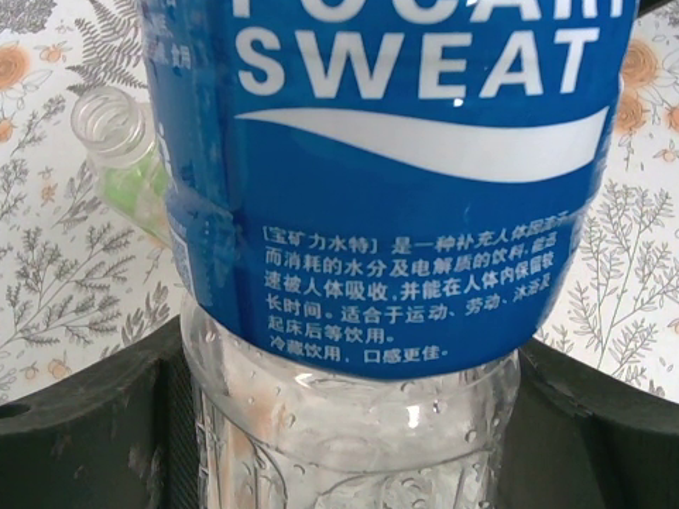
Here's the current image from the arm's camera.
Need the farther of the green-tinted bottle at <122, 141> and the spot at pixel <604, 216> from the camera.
the spot at pixel <604, 216>
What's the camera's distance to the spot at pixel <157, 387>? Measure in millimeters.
94 millimeters
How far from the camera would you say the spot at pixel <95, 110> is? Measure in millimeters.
241 millimeters
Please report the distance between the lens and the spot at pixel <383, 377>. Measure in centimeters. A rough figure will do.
7 centimeters
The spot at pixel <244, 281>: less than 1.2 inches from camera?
nope
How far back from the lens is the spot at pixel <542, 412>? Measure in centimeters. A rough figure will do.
9 centimeters
